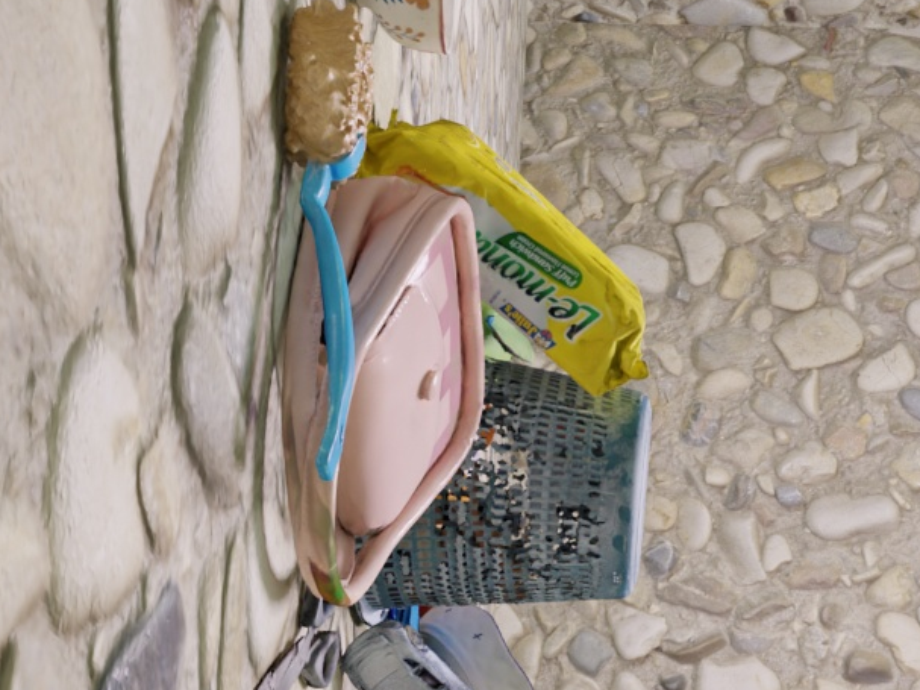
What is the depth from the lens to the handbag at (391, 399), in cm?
77.5
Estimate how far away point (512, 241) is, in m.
0.931
